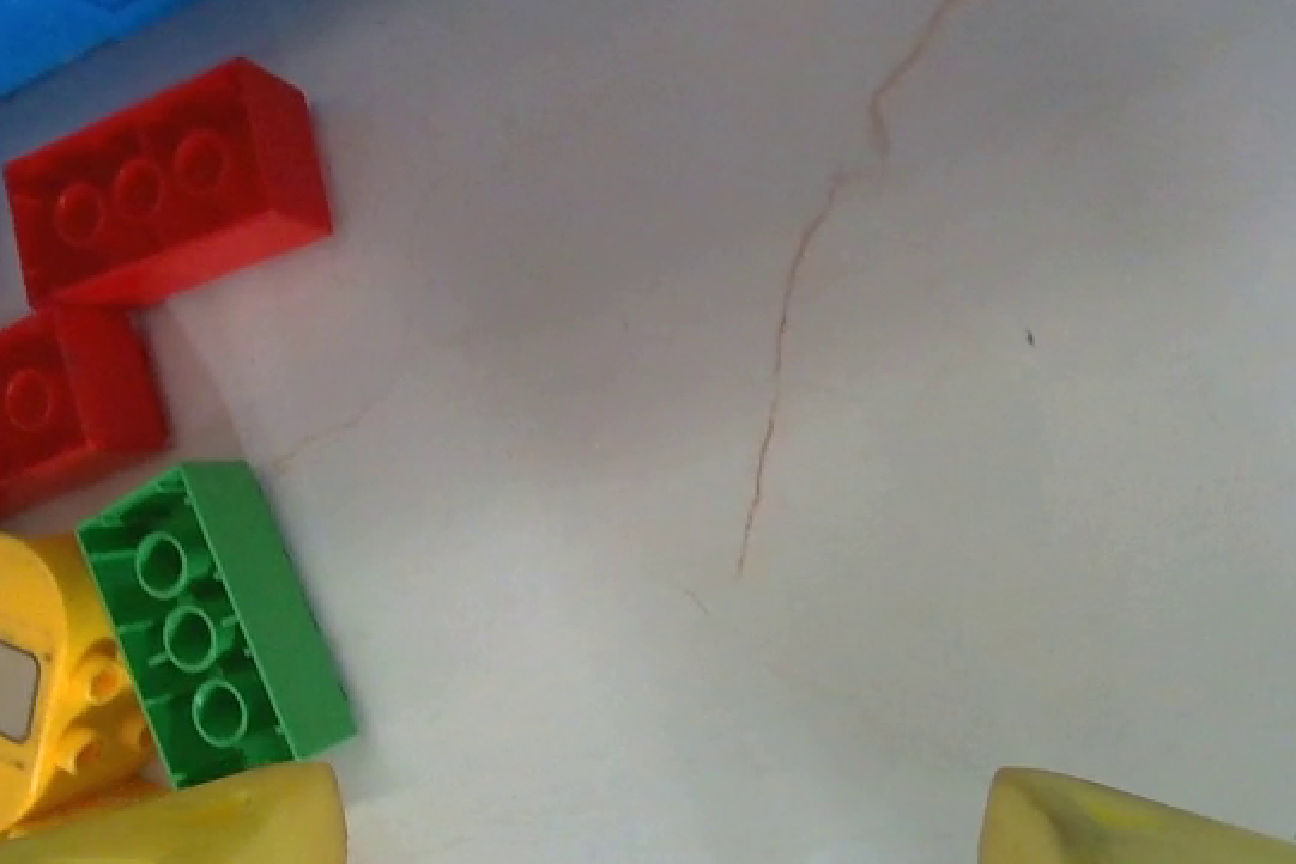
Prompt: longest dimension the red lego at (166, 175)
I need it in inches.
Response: 2.6 inches

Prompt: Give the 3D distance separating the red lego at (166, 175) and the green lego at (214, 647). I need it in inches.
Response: 3.7 inches

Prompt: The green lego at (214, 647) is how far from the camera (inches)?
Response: 7.2 inches

